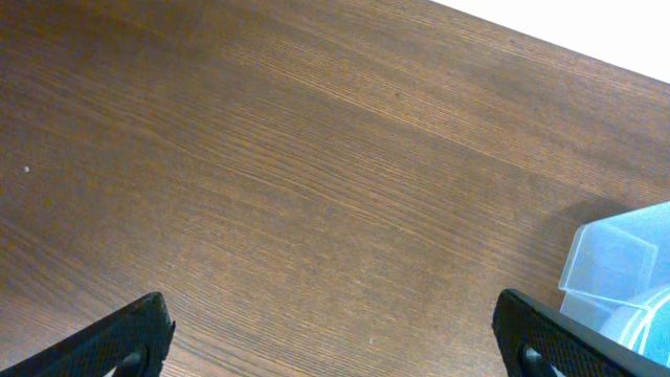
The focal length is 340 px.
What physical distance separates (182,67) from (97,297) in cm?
22.7

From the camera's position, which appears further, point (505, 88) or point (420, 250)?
point (505, 88)

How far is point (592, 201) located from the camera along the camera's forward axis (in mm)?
322

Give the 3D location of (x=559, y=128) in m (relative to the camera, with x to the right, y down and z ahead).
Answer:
(0.222, -0.061, 0.336)

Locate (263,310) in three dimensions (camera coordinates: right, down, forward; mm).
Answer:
(-64, 105, 294)

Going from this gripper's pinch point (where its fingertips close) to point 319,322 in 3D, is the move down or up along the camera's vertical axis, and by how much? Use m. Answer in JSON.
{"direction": "down", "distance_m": 0.081}

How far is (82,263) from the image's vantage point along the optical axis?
0.297 meters

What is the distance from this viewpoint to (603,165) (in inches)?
12.97

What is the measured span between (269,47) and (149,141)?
0.150 m

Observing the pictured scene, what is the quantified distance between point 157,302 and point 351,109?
274 millimetres

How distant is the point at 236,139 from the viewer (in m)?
0.324

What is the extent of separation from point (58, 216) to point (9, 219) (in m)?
0.042

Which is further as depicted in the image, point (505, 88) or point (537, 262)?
point (505, 88)

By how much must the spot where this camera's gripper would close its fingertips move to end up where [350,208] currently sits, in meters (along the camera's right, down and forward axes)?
(0.013, -0.016, 0.219)

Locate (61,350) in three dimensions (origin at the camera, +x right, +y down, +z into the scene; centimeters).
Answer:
(-5.1, 3.0, 6.2)

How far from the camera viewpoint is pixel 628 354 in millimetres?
60

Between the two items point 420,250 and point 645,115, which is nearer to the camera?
point 420,250

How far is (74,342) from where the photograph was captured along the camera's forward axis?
65 mm

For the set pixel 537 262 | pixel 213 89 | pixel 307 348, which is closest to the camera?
pixel 307 348

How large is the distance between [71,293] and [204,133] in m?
0.181

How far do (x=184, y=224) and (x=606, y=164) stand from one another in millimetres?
407

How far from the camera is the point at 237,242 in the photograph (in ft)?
1.000

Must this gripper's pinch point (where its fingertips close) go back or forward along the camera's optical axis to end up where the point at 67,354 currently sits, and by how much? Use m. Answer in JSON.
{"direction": "back", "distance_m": 0.034}

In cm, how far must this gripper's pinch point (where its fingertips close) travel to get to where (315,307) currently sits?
21.2

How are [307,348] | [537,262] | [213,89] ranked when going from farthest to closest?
[213,89] > [537,262] > [307,348]

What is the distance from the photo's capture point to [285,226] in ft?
1.013

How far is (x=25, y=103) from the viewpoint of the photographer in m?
0.326
